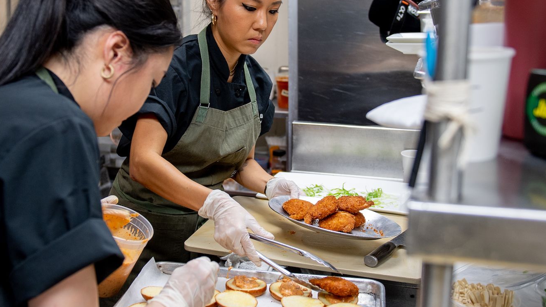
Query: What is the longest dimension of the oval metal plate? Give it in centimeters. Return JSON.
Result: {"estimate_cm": 33}
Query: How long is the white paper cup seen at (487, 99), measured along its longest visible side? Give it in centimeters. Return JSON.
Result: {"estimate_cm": 12}
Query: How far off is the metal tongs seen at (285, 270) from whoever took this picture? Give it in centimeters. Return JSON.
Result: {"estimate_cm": 160}
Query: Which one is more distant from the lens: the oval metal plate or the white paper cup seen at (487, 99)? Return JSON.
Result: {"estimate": "oval metal plate"}
